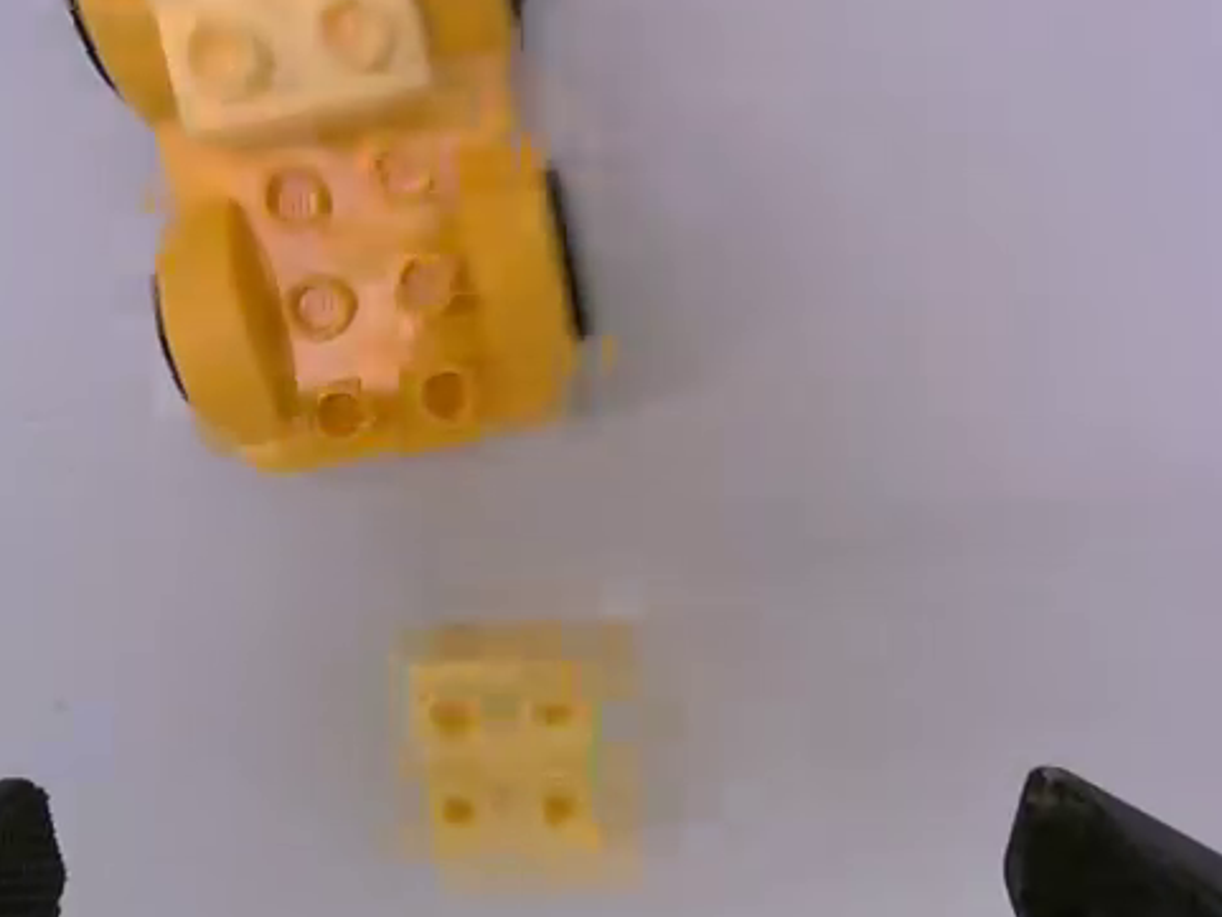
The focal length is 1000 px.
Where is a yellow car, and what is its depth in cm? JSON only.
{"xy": [298, 11], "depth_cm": 11.3}
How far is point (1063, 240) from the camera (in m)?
0.16
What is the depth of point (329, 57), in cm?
11.5
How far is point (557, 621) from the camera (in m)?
0.17
